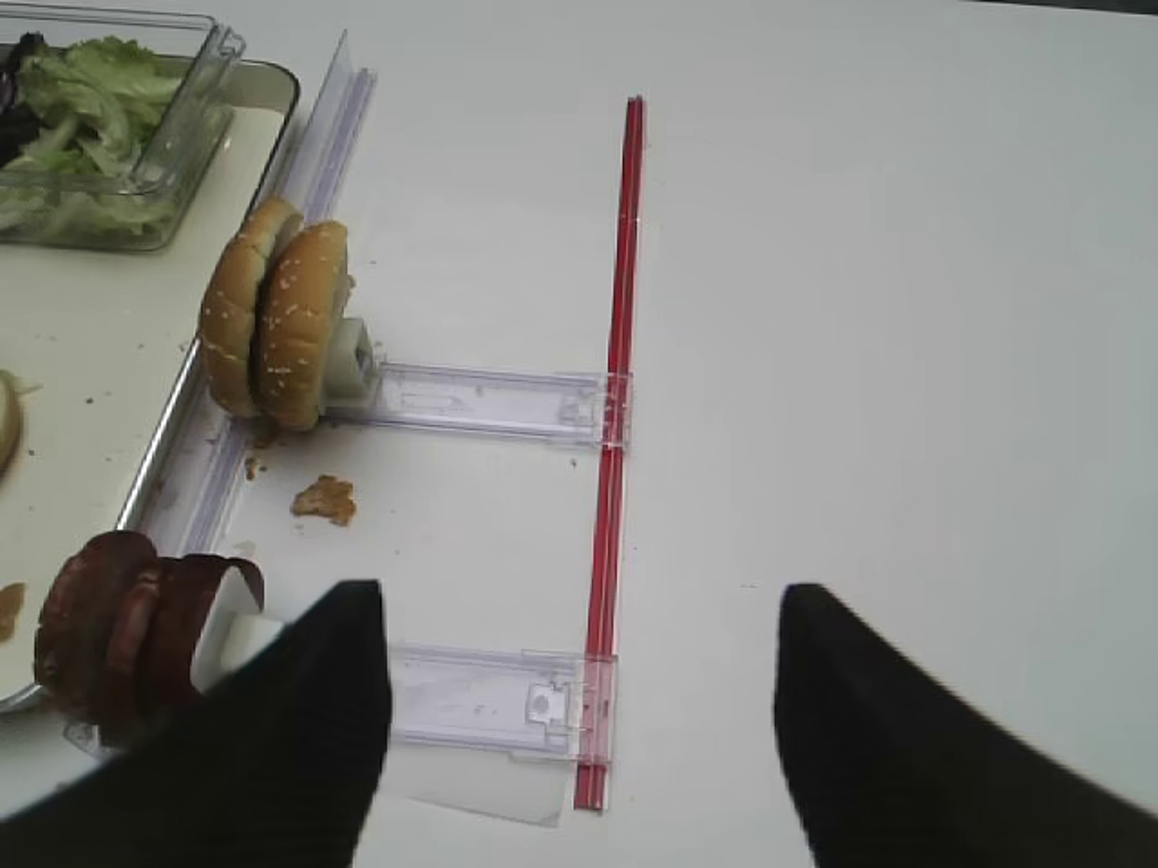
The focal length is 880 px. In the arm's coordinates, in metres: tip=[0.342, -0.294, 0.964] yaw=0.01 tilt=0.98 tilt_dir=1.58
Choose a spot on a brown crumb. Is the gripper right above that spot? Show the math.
Brown crumb: pixel (324, 498)
Where the gripper would land: (568, 846)
Error right in the picture ≈ -0.105 m
Error up in the picture ≈ 0.131 m
Picture right, in the arm's axes = (cos(yaw), sin(yaw)) = (cos(0.01), sin(0.01)) = (1.000, 0.010)
Picture up, in the arm's axes = (-sin(yaw), cos(yaw)) = (-0.010, 1.000)
Move = error right × picture right + error up × picture up = -0.105 × (1.000, 0.010) + 0.131 × (-0.010, 1.000) = (-0.106, 0.130) m
Goal = tip + move = (0.342, -0.294) + (-0.106, 0.130) = (0.236, -0.164) m
Length of the move = √((-0.106)² + 0.130²) = 0.168 m
Lined up (within 0.02 m)? 0.168 ≥ 0.02, so no
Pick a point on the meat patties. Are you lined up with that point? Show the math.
Meat patties: pixel (125, 624)
Where the gripper would land: (568, 846)
Error right in the picture ≈ -0.139 m
Error up in the picture ≈ 0.052 m
Picture right, in the arm's axes = (cos(yaw), sin(yaw)) = (cos(0.01), sin(0.01)) = (1.000, 0.010)
Picture up, in the arm's axes = (-sin(yaw), cos(yaw)) = (-0.010, 1.000)
Move = error right × picture right + error up × picture up = -0.139 × (1.000, 0.010) + 0.052 × (-0.010, 1.000) = (-0.140, 0.051) m
Goal = tip + move = (0.342, -0.294) + (-0.140, 0.051) = (0.202, -0.243) m
Length of the move = √((-0.140)² + 0.051²) = 0.149 m
Lined up (within 0.02 m)? 0.149 ≥ 0.02, so no
